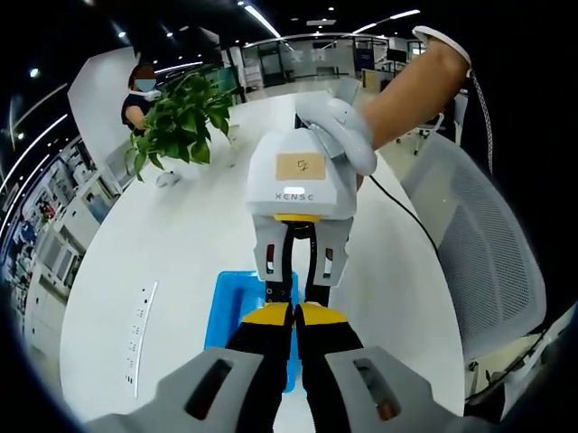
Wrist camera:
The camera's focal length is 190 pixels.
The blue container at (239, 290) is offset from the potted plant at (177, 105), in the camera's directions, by 256mm right, 458mm down and 125mm back.
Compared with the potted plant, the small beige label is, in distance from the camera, closer.
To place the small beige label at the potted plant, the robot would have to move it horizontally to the left in the image.
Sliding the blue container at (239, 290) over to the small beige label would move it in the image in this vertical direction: up.
